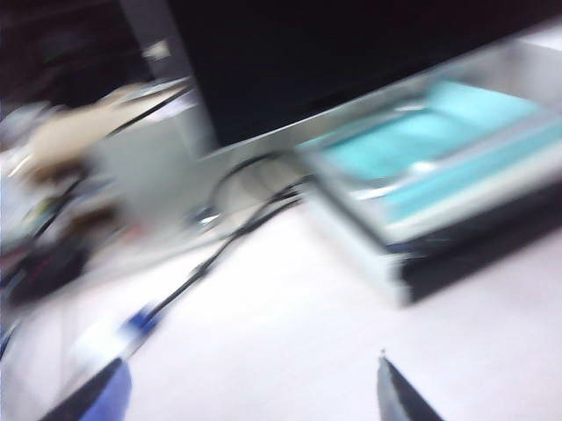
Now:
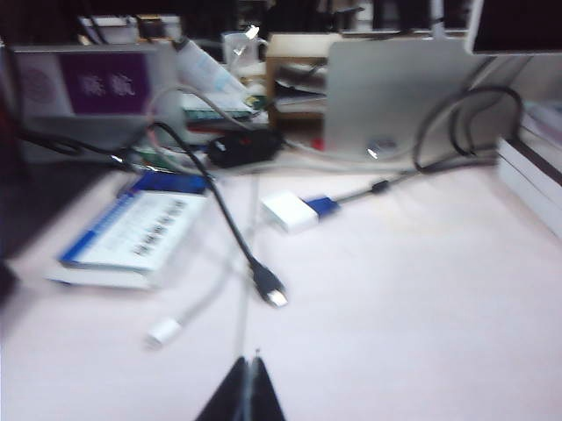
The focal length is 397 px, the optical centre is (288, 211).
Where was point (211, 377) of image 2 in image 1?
out of view
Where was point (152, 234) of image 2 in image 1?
out of view
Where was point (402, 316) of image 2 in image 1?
out of view
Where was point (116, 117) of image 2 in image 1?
out of view
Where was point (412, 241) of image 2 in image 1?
[237, 330]
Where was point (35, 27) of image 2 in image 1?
out of view
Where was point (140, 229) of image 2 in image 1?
out of view
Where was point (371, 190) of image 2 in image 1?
[195, 275]
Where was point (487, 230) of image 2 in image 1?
[306, 284]
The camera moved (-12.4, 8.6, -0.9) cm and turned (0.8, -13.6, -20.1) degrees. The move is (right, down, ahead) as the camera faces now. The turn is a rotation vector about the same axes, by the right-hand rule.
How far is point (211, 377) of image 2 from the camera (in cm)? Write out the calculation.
In image 1: out of view, so can't triangulate
Estimated depth ~ 27.9 cm
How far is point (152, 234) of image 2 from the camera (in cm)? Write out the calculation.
In image 1: out of view, so can't triangulate
Estimated depth ~ 38.6 cm
